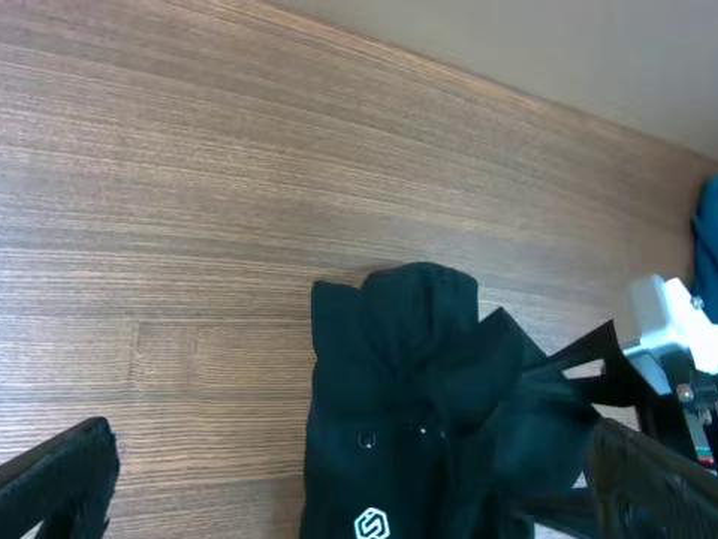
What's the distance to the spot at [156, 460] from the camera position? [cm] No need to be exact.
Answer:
30 centimeters
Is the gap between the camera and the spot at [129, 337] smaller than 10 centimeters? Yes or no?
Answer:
no
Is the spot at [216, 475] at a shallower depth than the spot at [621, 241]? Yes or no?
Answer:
yes
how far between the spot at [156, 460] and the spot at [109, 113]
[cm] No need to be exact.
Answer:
24 centimeters
